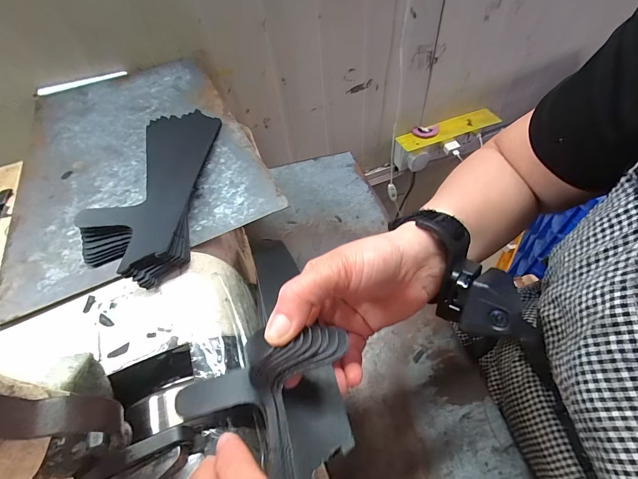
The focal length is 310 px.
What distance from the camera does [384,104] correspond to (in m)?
0.720

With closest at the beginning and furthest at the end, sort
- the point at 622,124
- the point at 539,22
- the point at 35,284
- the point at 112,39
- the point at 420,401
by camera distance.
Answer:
the point at 622,124, the point at 35,284, the point at 420,401, the point at 112,39, the point at 539,22

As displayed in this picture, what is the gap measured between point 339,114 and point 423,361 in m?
0.558

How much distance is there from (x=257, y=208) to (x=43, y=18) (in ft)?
1.553

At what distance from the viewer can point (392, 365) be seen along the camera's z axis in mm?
327

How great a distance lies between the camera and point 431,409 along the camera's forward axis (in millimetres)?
302

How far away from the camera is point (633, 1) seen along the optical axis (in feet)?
2.566

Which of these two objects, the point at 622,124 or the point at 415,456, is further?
the point at 415,456

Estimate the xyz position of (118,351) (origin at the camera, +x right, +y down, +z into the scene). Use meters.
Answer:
(-0.141, 0.079, 0.217)

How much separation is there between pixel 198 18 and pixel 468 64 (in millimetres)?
599

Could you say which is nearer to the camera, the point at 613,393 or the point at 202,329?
the point at 613,393

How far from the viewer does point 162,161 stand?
1.104ft

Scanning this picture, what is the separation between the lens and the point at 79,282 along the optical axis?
0.831 feet

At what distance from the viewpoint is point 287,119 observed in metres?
0.655

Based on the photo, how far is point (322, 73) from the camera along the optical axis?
60.0 cm

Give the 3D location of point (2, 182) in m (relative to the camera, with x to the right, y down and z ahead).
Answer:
(-0.362, -0.065, 0.354)

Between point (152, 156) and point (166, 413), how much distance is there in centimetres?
26.5

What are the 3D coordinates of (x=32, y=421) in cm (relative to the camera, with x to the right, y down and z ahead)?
(-9.3, 5.9, 10.1)

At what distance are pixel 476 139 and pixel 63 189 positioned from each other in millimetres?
891

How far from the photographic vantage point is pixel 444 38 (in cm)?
65.3

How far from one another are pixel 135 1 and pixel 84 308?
46.1 centimetres

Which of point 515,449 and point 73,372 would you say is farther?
point 515,449

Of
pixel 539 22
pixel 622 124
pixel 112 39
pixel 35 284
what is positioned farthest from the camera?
pixel 539 22
